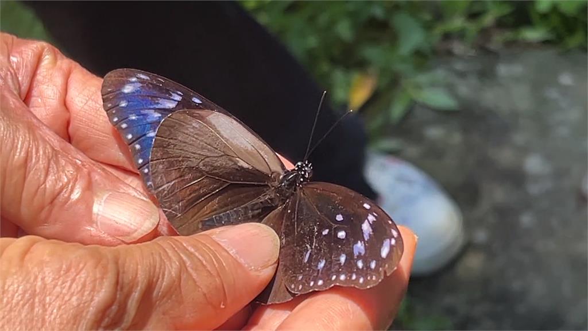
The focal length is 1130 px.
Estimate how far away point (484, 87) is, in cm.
122.6
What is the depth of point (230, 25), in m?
0.94
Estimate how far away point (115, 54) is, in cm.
95.0
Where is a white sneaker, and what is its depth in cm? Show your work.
Position in the image: (418, 210)
Endpoints: (373, 151), (452, 258)
Size in the image = √((452 − 373)² + (258 − 151)²) = 133 px
True size ≈ 13.0 cm
Distance from the camera = focal length × true size ÷ size in the image = 1130 × 13.0 ÷ 133 = 110.5 cm
